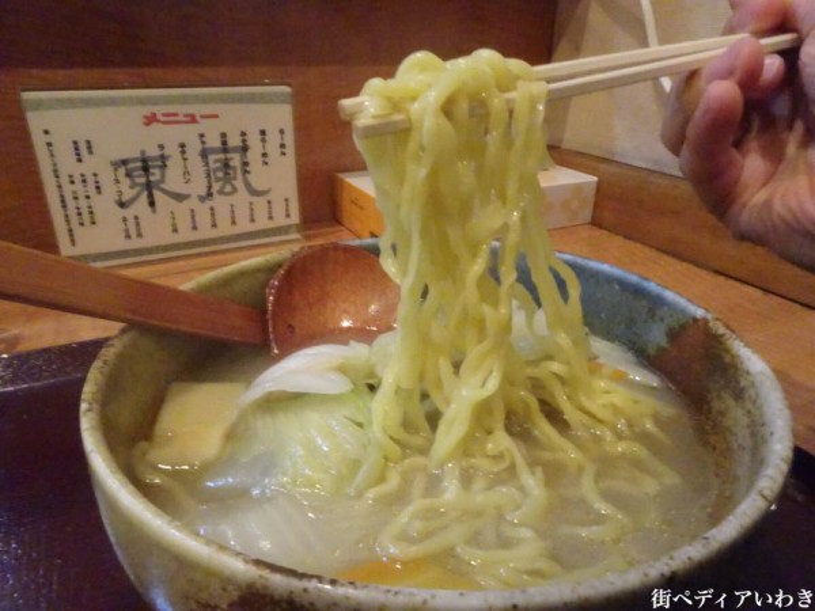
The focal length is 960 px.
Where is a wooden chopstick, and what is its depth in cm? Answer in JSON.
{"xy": [591, 75], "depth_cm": 34.7}
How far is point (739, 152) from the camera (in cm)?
42.9
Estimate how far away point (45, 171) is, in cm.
49.4
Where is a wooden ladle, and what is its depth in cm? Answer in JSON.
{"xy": [329, 298], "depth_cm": 39.5}
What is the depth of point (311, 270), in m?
0.388
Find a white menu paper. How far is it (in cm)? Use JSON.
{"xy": [166, 170], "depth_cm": 52.2}
